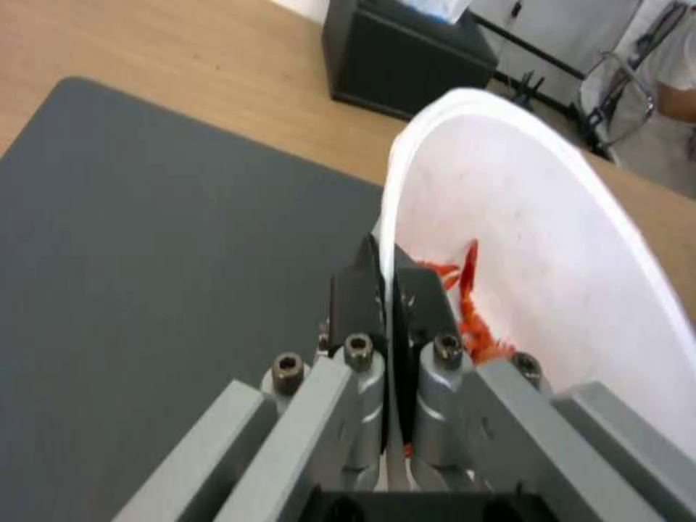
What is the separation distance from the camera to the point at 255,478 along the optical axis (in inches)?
2.44

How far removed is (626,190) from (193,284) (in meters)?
0.773

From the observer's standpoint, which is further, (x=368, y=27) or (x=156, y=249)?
(x=368, y=27)

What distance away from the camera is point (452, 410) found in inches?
3.49

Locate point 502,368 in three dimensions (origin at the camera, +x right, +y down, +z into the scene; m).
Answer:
(0.036, 0.018, 0.081)

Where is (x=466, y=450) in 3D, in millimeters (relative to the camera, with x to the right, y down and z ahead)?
(30, 35, 89)

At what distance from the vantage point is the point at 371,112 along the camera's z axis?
1.527ft

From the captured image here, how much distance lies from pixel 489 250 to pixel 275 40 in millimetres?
382

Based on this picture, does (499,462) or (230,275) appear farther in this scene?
(230,275)

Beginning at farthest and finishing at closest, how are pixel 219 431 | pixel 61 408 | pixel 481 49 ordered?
1. pixel 481 49
2. pixel 61 408
3. pixel 219 431

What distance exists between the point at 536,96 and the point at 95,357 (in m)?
3.485

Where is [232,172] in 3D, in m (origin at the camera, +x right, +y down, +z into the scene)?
(-0.109, -0.064, 0.333)

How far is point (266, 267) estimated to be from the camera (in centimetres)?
29.7

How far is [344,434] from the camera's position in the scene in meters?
0.081

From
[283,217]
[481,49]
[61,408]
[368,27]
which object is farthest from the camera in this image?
[481,49]

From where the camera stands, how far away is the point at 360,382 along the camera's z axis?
9.1 cm

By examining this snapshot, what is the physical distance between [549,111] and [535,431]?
349.9 cm

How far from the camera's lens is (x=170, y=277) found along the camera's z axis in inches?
10.34

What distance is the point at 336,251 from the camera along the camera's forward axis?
331mm

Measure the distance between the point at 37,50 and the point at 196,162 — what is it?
0.547ft

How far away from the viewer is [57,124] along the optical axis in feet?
0.949

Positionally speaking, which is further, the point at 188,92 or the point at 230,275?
the point at 188,92

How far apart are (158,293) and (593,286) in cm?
28.8
